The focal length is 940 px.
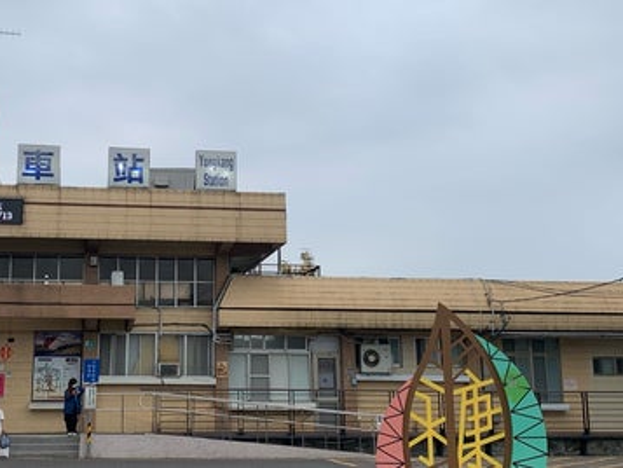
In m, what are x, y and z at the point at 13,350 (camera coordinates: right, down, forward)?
(-7.34, 2.87, 22.56)

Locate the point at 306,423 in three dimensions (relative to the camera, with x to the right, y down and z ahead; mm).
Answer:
(-136, 4543, 22681)

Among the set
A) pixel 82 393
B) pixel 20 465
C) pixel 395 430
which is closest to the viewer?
pixel 395 430

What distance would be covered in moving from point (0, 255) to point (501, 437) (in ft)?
53.7

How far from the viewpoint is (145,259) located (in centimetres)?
2397

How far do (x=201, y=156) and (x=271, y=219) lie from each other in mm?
2515

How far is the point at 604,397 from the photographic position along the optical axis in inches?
991

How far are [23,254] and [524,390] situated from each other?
16427 mm

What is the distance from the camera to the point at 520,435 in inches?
388

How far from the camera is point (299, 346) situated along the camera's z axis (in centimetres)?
2417

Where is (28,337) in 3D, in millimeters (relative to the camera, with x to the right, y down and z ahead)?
(-6991, 2581, 22707)

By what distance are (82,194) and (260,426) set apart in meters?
7.12

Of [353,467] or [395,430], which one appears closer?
[395,430]

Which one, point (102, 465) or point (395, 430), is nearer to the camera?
point (395, 430)

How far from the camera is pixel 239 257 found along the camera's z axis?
2554 centimetres

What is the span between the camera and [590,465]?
20.2 meters

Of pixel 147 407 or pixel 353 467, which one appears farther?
pixel 147 407

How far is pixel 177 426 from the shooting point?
22.5 m

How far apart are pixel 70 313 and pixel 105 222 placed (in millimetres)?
2437

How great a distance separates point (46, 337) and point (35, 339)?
262mm

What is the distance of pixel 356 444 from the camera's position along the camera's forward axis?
2220 centimetres

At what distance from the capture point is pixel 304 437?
863 inches

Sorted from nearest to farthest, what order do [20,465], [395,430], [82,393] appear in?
[395,430], [20,465], [82,393]
